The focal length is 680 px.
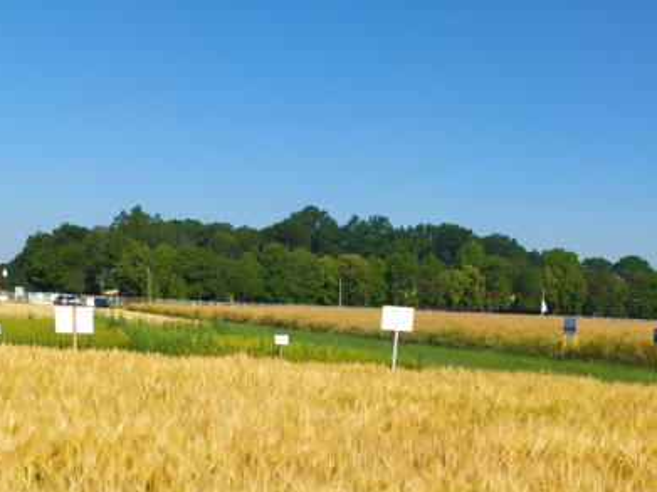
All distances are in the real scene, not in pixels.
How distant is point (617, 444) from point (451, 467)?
1623 millimetres

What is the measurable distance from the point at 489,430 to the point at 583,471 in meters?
1.46

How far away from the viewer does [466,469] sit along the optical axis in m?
3.41

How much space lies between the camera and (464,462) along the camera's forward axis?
3.70 meters

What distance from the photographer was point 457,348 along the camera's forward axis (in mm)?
40994

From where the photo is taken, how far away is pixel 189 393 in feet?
21.3

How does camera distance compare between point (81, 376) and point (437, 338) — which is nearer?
point (81, 376)

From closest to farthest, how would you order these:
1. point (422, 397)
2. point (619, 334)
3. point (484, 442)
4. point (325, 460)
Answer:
point (325, 460) < point (484, 442) < point (422, 397) < point (619, 334)

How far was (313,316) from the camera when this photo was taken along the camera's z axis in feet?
206

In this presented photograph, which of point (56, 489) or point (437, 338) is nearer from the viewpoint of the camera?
point (56, 489)

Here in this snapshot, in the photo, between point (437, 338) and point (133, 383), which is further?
point (437, 338)

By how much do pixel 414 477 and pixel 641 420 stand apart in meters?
3.90

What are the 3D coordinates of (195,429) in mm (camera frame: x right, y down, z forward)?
(-878, 1217, 4436)

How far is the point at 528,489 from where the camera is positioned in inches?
118

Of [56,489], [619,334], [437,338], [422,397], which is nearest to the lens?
[56,489]

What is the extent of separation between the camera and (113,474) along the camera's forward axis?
3.15 m

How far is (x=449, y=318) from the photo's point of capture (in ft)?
187

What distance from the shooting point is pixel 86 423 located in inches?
168

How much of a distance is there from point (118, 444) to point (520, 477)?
7.16ft

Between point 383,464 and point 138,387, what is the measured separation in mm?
4006

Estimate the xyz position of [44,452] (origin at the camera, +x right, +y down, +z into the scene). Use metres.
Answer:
(-1.51, 1.10, 3.54)

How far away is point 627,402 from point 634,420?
166cm

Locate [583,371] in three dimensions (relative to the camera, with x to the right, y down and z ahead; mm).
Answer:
(10497, 5234, 27915)
